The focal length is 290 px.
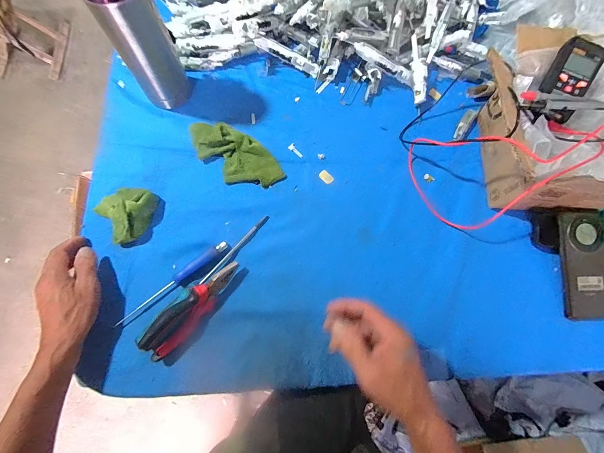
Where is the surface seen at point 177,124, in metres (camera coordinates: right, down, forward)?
(-0.223, -0.182, 0.514)

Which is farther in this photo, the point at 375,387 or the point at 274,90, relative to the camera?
the point at 274,90

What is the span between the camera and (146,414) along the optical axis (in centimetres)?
93.8

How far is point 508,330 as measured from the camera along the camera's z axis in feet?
1.420

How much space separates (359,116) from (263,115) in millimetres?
178

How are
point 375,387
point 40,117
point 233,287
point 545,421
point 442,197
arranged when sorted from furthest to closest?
1. point 40,117
2. point 545,421
3. point 442,197
4. point 233,287
5. point 375,387

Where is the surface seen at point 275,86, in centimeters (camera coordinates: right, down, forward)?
(-5.0, -26.7, 54.6)

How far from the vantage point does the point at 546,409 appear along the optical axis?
834mm

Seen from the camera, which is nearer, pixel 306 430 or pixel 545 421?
pixel 306 430

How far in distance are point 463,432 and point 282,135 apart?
1.080 m

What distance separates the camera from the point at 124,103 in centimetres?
52.2

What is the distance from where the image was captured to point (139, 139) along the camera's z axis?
0.506m

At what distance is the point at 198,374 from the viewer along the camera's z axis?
1.325 ft

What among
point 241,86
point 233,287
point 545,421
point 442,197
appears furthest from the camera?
point 545,421

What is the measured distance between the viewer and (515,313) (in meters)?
0.439

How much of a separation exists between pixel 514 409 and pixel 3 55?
7.783ft

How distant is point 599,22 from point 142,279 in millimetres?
796

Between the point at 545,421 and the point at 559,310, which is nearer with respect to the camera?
the point at 559,310

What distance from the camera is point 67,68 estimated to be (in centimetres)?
131.3

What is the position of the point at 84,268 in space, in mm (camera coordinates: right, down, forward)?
(-300, 58, 396)

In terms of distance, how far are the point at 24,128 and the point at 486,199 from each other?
5.524ft

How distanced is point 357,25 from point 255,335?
0.538 m

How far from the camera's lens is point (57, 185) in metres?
1.129
